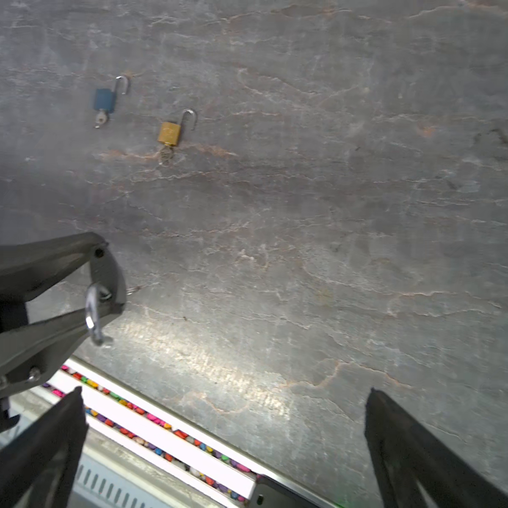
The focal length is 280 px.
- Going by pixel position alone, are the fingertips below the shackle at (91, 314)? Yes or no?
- yes
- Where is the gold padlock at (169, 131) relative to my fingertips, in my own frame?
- left 6.5 centimeters, up 4.5 centimeters, forward 32.0 centimeters
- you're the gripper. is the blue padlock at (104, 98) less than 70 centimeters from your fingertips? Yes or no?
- yes
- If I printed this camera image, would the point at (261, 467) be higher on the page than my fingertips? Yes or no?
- no
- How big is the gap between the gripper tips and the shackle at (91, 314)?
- approx. 7.7 centimeters
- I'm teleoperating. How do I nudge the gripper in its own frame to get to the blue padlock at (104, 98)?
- left 15.4 centimeters, up 8.0 centimeters, forward 35.6 centimeters
